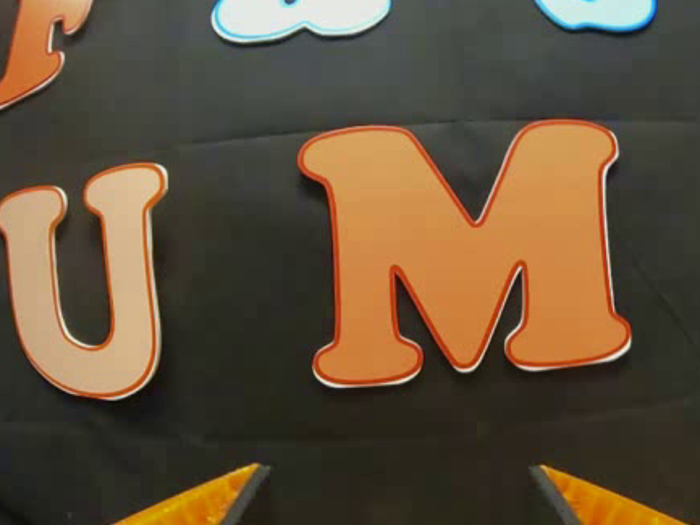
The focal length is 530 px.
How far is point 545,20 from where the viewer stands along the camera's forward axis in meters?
0.58

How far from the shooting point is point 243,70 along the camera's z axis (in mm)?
617

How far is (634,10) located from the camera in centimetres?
56.5

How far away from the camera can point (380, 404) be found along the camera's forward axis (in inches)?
23.38

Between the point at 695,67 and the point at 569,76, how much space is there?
0.644 feet

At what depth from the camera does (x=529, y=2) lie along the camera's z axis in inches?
23.10

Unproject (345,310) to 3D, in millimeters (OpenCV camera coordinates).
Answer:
(-6, 63, 591)

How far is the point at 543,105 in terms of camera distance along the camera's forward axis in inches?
22.95

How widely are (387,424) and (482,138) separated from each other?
408 mm

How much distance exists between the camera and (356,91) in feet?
1.98

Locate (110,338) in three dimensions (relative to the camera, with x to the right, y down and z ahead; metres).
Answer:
(-0.308, 0.109, 0.607)

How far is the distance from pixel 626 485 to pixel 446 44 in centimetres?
70.6

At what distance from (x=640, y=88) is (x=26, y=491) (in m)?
1.10

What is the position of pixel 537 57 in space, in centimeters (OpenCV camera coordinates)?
(23.6, -30.2, 58.6)

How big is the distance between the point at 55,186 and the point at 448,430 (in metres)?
0.64

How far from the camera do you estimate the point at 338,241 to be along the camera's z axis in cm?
59.2

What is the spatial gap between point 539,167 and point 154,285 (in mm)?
494

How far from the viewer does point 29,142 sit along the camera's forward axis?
2.099ft
